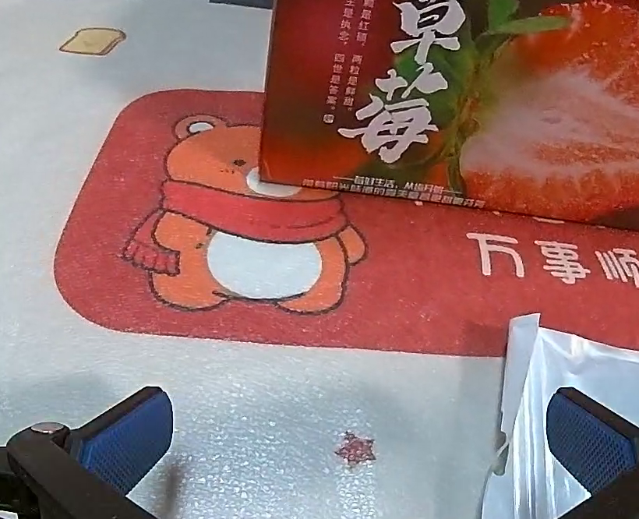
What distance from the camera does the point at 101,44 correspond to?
0.341 m

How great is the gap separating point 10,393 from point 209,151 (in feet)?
0.489

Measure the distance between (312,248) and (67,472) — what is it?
0.529ft

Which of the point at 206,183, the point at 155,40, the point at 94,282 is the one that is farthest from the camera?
the point at 155,40

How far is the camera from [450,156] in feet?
0.799

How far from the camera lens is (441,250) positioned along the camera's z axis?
0.796 feet

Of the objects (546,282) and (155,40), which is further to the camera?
(155,40)

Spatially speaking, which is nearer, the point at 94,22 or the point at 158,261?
the point at 158,261

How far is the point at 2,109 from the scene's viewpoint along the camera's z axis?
10.88 inches

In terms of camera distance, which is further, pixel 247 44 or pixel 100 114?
pixel 247 44

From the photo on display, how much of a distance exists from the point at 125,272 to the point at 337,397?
9.1 centimetres

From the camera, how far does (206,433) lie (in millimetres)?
169

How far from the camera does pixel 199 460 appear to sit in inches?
6.38

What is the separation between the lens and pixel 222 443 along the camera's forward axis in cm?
16.7

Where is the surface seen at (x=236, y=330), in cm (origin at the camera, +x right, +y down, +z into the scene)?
(-2.9, 2.5, 19.8)

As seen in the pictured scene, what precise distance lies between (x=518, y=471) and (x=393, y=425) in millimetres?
44

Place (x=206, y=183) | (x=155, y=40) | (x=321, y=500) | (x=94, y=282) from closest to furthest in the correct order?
(x=321, y=500)
(x=94, y=282)
(x=206, y=183)
(x=155, y=40)

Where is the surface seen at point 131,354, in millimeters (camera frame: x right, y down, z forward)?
(-63, 31, 185)

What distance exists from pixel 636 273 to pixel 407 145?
0.128 metres

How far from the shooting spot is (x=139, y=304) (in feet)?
0.658

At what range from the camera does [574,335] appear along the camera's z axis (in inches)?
8.29

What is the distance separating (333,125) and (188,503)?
0.155 meters

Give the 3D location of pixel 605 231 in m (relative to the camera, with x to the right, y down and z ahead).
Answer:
(0.145, -0.014, 0.270)
